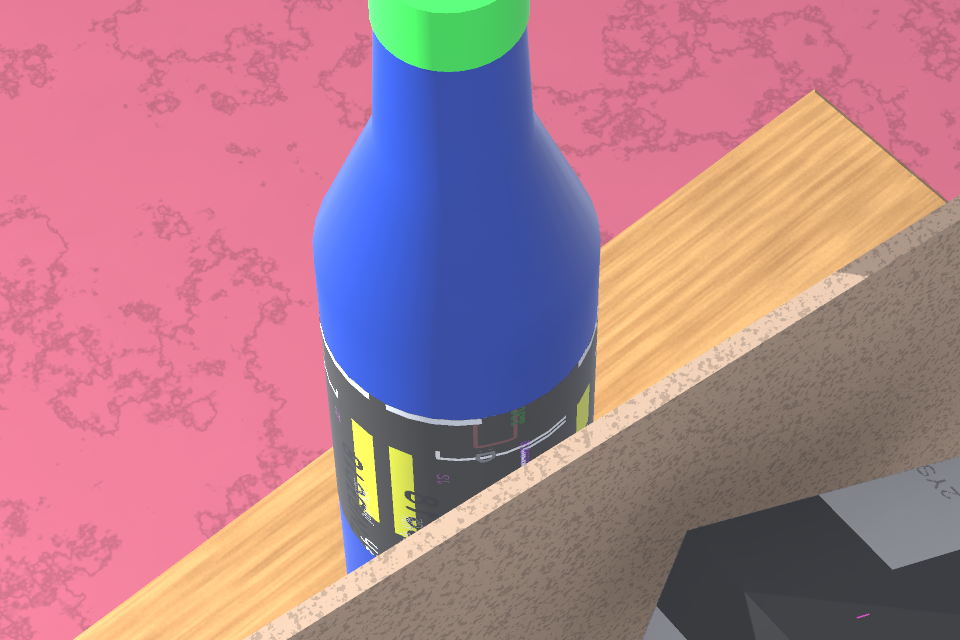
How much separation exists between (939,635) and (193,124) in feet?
4.803

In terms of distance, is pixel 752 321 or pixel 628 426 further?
pixel 752 321

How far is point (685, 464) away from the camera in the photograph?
567 millimetres

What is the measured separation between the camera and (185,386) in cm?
185.5

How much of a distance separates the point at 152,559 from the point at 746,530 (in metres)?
1.261

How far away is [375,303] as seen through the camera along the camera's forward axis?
58.1cm

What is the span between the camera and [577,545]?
0.563m

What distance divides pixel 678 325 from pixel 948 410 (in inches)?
5.09

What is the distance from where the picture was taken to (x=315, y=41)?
200.7 centimetres

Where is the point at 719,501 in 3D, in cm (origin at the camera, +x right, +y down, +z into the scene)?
(4.9, 3.7, 59.1)

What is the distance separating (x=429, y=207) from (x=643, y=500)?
2.81 inches

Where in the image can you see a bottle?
(451, 275)

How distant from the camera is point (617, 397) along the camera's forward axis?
2.426 ft

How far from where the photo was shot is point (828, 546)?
559 millimetres

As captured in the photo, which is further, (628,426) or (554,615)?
(554,615)

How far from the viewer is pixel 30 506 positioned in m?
1.808

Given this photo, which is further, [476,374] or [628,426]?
[476,374]

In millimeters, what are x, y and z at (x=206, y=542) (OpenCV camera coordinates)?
(-68, 56, 719)
